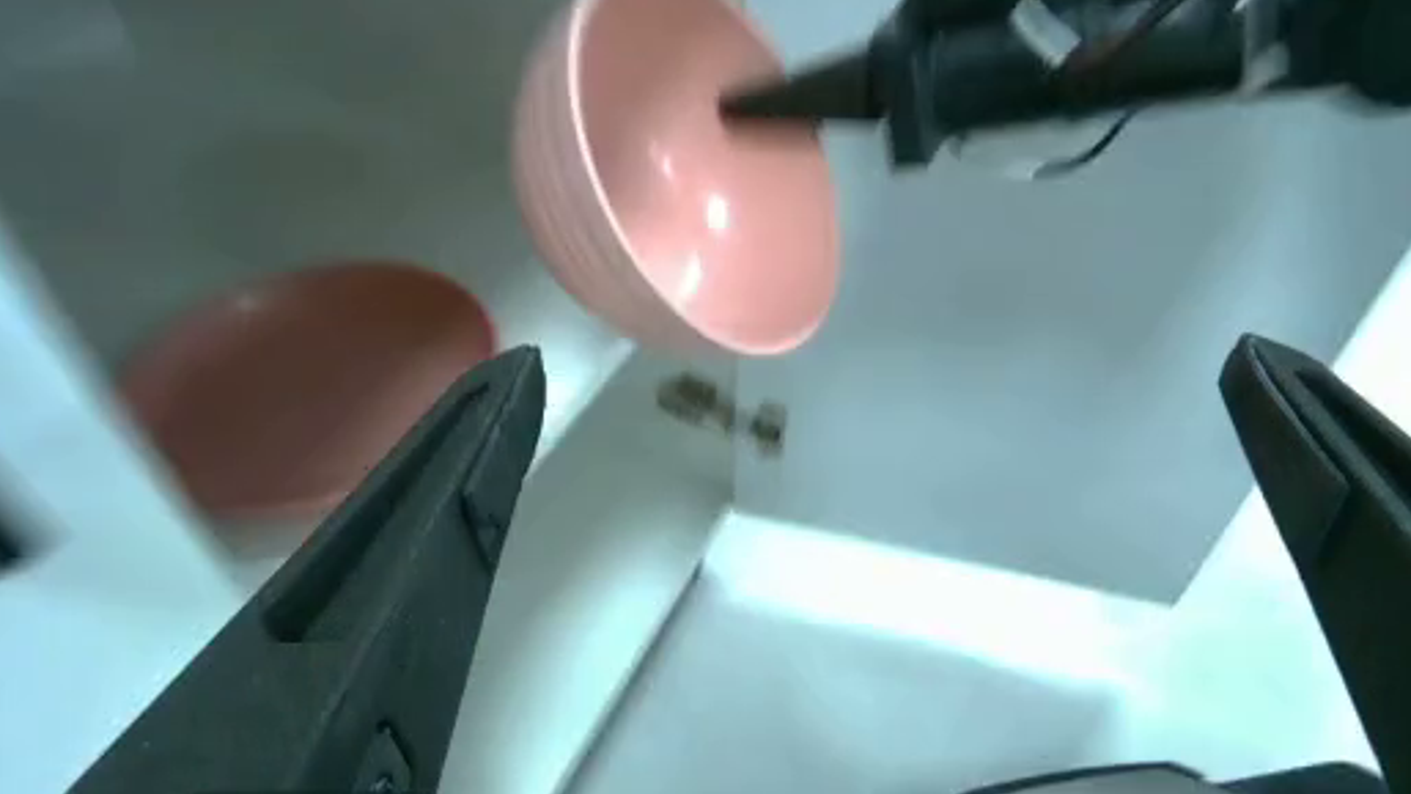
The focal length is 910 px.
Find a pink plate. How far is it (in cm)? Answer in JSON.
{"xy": [295, 375], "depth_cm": 44.4}
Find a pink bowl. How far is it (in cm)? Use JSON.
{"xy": [679, 207], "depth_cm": 37.9}
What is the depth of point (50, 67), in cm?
61.8
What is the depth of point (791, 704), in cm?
79.0
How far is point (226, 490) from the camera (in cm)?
38.0
